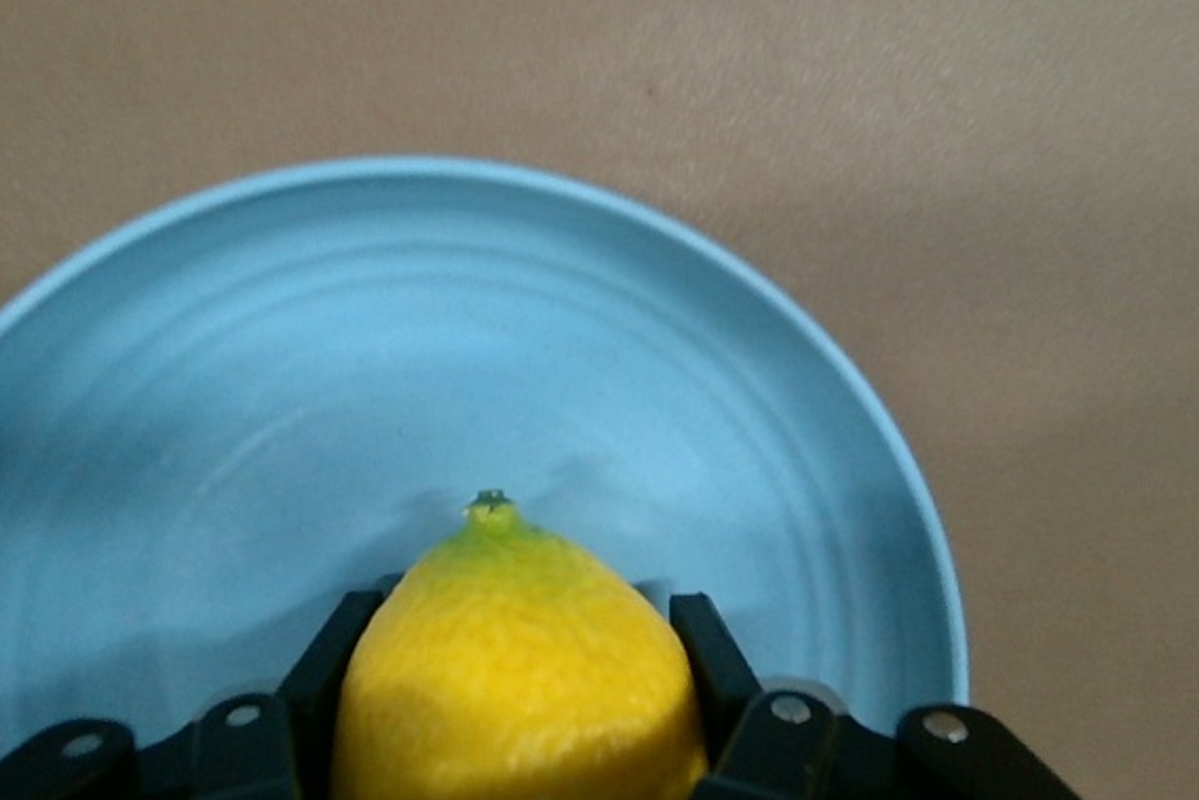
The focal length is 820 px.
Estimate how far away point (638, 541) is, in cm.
16.2
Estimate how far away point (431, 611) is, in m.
0.121
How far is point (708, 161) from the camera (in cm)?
16.7
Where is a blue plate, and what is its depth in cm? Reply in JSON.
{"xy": [220, 425], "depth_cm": 15.5}
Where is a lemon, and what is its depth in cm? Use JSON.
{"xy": [520, 691], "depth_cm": 11.0}
